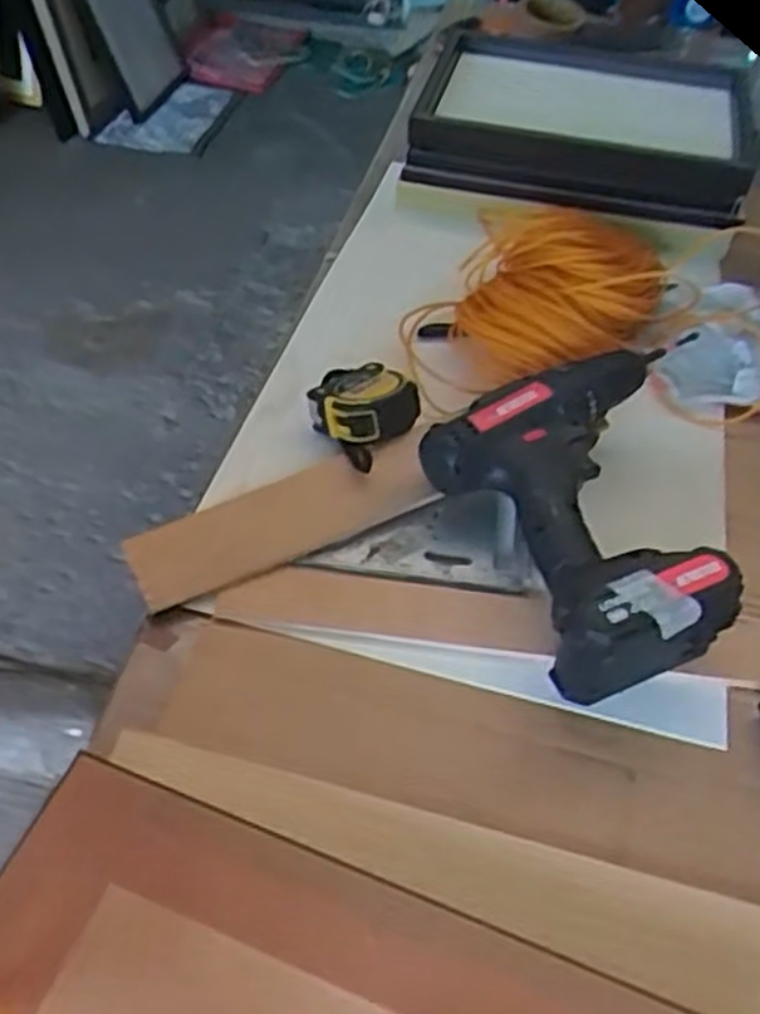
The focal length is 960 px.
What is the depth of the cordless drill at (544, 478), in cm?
62.1
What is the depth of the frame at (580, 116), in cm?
100.7
